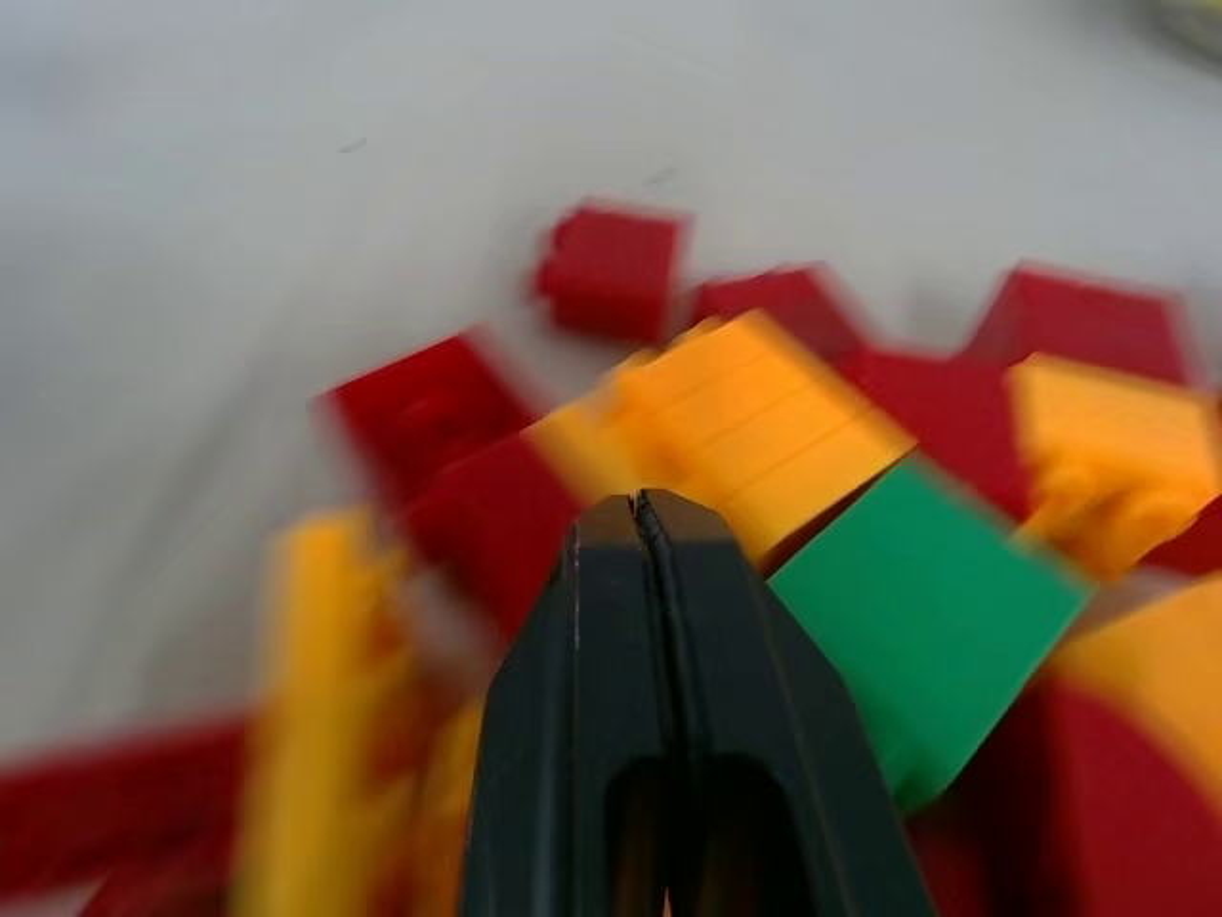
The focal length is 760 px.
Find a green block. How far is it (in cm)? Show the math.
Location: (928, 608)
Edges: (814, 539), (1007, 710)
Size in the image = √((1007 − 814)² + (710 − 539)²) = 258 px
Physical size ≈ 3.0 cm
Depth = focal length × physical size ÷ size in the image = 760 × 3.0 ÷ 258 = 8.8 cm
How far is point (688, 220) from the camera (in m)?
0.190
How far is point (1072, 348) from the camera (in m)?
0.138
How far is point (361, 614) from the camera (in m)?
0.100
